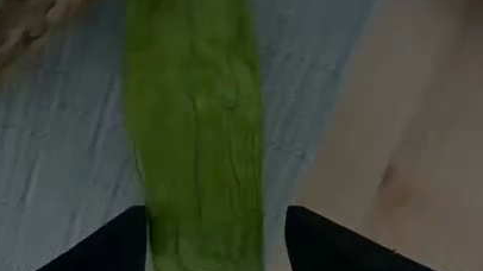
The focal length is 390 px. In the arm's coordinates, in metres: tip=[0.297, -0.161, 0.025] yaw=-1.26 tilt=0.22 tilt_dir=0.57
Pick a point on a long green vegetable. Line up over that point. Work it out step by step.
Long green vegetable: at (195, 155)
Going straight down, the gripper lands at: (221, 220)
Gap right in the image ≈ -0.008 m
Gap up in the image ≈ 0.020 m
Image right, in the arm's axes = (cos(yaw), sin(yaw)) = (cos(-1.26), sin(-1.26)) = (0.306, -0.952)
Image up, in the arm's axes = (-sin(yaw), cos(yaw)) = (0.952, 0.306)
Move = gap right × image right + gap up × image up = -0.008 × (0.306, -0.952) + 0.020 × (0.952, 0.306) = (0.017, 0.014) m
Target = tip + move = (0.297, -0.161) + (0.017, 0.014) = (0.314, -0.147) m
Distance to move = √(0.017² + 0.014²) = 0.022 m
Lined up already (within 0.02 m)? 0.022 ≥ 0.02, so no
